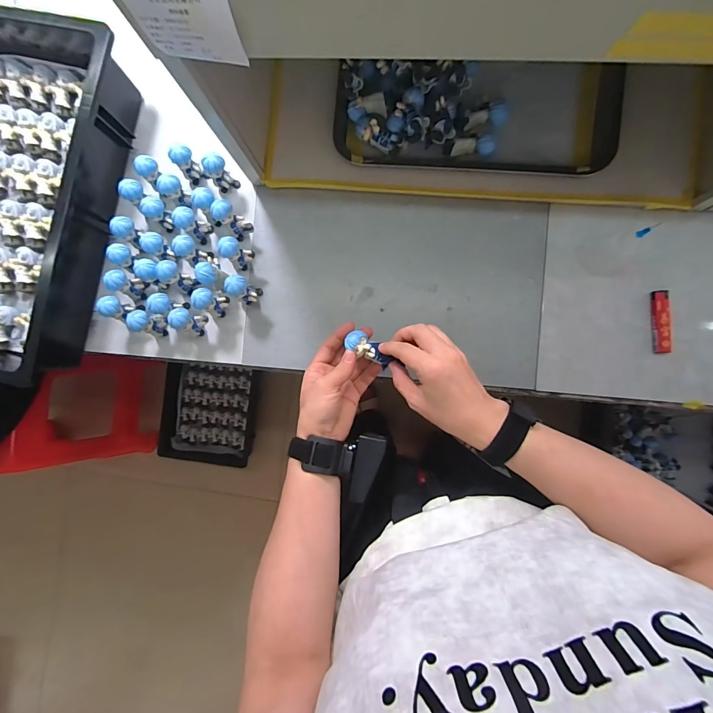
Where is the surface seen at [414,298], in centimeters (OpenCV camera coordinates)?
(7.8, -7.8, 48.4)

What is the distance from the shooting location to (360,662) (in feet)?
0.71

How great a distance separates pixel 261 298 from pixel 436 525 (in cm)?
36.2

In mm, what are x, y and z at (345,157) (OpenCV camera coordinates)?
(-14, -258, 472)

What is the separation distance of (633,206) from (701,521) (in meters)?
0.38

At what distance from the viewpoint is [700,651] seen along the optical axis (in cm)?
17.7

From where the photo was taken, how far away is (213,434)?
1.25m

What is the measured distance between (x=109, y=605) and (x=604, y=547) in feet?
6.49

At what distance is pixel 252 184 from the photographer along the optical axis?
51.4 centimetres

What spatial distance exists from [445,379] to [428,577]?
15.5 centimetres

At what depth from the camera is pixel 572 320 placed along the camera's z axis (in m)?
0.47

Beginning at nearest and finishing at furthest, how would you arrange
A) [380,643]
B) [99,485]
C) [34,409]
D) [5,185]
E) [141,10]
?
[380,643] < [141,10] < [5,185] < [34,409] < [99,485]

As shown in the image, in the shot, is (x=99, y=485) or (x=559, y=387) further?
(x=99, y=485)

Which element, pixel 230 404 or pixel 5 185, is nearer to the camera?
pixel 5 185

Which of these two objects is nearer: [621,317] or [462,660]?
[462,660]

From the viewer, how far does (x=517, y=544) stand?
0.850 feet

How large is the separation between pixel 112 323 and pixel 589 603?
2.042ft

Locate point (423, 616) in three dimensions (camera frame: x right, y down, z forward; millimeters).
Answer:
(43, 167, 229)

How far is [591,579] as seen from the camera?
0.722 feet

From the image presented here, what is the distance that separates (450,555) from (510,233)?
0.40m

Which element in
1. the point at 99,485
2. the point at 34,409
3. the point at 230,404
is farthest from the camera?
the point at 99,485

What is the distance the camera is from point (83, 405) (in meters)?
1.33

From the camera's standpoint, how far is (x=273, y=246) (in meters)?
0.51
